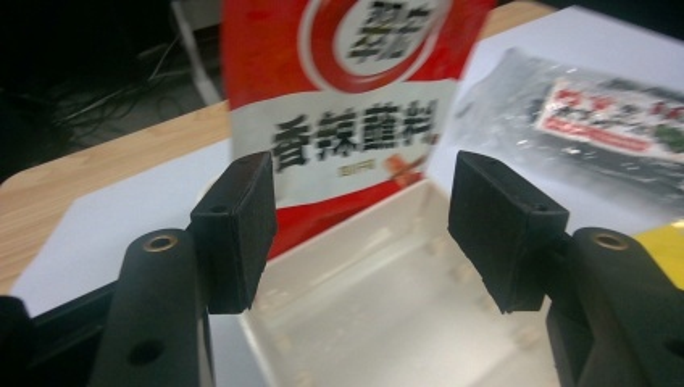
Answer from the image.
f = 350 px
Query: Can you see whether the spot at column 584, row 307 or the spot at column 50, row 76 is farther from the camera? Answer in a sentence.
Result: It would be the spot at column 50, row 76.
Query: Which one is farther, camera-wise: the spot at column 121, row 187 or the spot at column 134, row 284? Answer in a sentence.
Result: The spot at column 121, row 187 is more distant.
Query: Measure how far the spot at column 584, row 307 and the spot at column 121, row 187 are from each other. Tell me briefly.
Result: Around 33.8 centimetres, point to point.
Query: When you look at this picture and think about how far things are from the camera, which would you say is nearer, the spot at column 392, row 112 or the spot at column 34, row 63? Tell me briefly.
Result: The spot at column 392, row 112.
